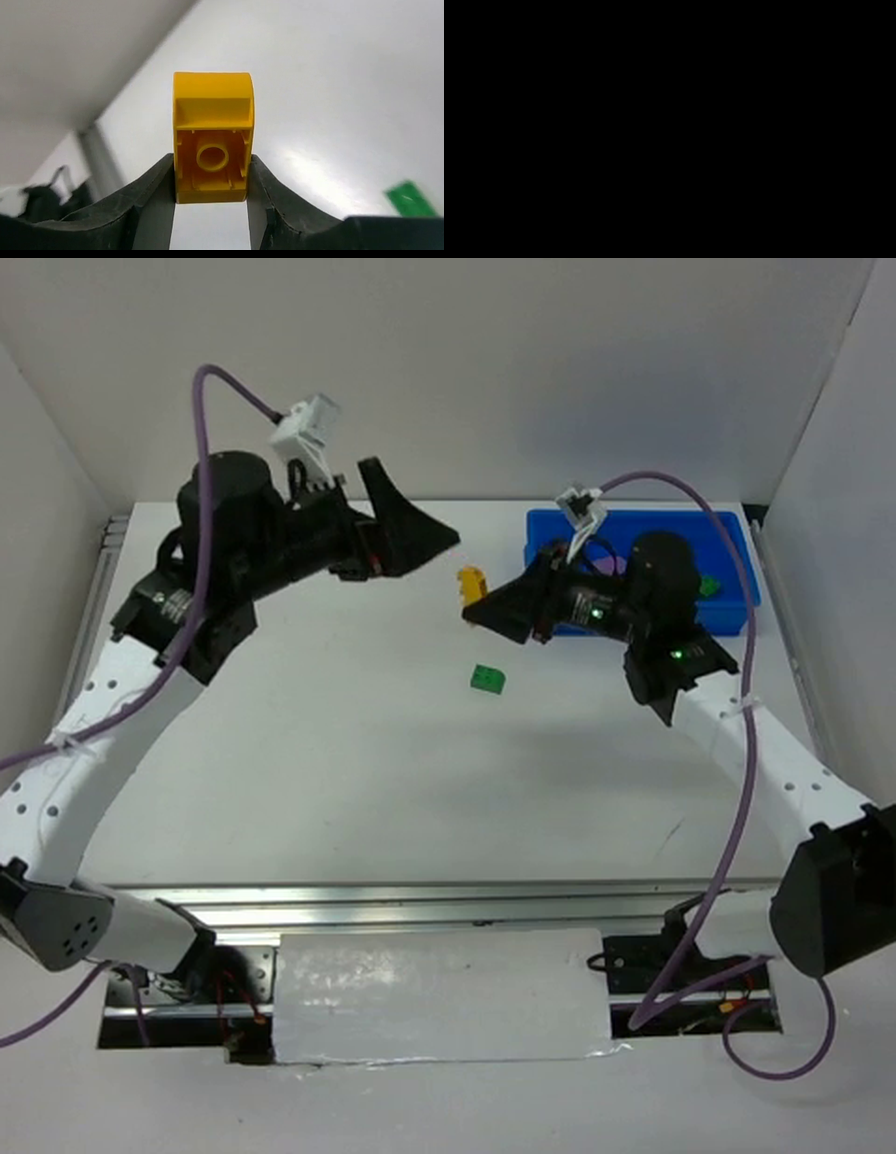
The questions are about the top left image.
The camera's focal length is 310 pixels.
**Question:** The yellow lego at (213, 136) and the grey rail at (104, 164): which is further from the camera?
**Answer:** The grey rail is the farther one.

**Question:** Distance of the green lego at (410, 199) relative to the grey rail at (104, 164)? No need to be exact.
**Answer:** Around 23 inches.

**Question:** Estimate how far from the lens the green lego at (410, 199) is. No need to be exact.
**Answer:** Estimated at 13 inches.

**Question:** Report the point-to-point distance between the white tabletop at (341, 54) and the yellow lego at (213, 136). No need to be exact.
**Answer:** About 16 inches, straight-line.

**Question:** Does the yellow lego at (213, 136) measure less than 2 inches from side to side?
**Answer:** yes

